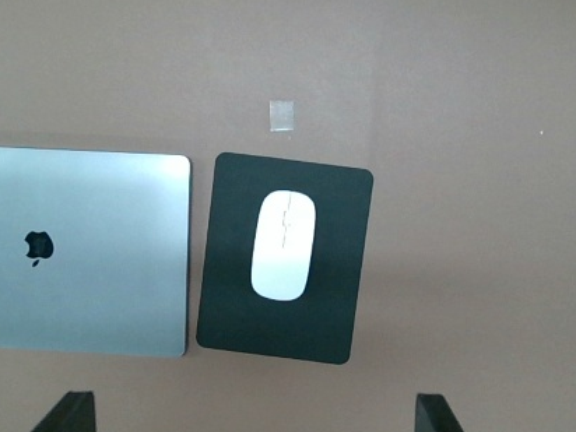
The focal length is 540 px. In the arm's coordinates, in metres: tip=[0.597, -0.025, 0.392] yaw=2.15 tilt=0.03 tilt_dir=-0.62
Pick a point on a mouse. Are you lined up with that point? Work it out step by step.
Mouse: at (284, 227)
Spot straight below the gripper: (293, 223)
Offset right in the image ≈ -0.009 m
Offset up in the image ≈ -0.003 m
Image right, in the arm's axes = (cos(yaw), sin(yaw)) = (cos(2.15), sin(2.15)) = (-0.547, 0.837)
Image up, in the arm's axes = (-sin(yaw), cos(yaw)) = (-0.837, -0.547)
Move = offset right × image right + offset up × image up = -0.009 × (-0.547, 0.837) + (-0.003) × (-0.837, -0.547) = (0.007, -0.006) m
Goal = tip + move = (0.597, -0.025) + (0.007, -0.006) = (0.604, -0.031) m
Length of the move = √(0.007² + (-0.006)²) = 0.009 m
Lined up (within 0.02 m)? 0.009 < 0.02, so yes
